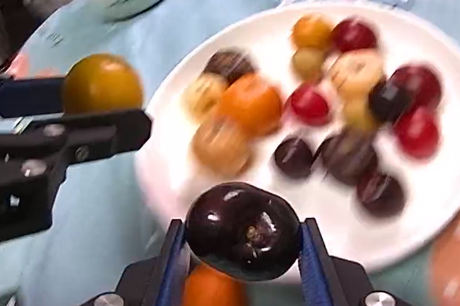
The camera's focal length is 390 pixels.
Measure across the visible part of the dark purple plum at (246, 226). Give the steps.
Physical span ≈ 2.8 cm
Endpoints: (227, 274), (261, 189)
Span in pixels = sqrt((261 - 227)^2 + (274 - 189)^2) = 92 px
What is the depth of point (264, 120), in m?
0.274
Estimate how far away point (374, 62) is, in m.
0.271
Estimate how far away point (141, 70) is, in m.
0.395
